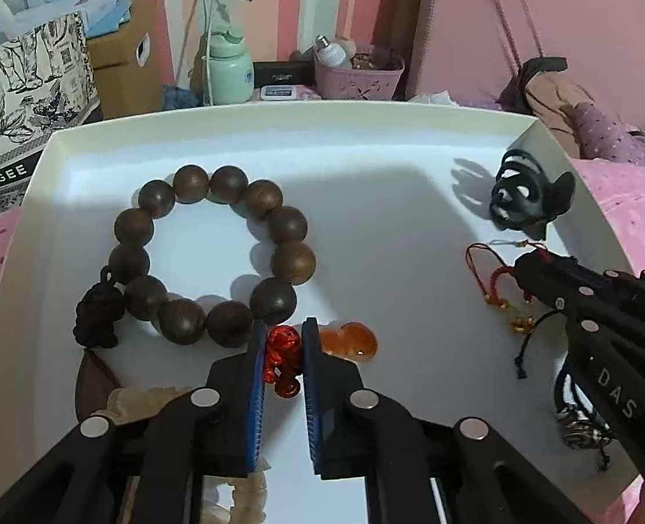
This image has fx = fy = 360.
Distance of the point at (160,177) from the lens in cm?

18.1

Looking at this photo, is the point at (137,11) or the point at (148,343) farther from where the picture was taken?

point at (137,11)

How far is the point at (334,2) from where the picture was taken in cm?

64.9

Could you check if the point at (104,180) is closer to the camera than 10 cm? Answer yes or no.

No

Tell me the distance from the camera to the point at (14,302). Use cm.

11.0

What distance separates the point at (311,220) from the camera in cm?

18.2

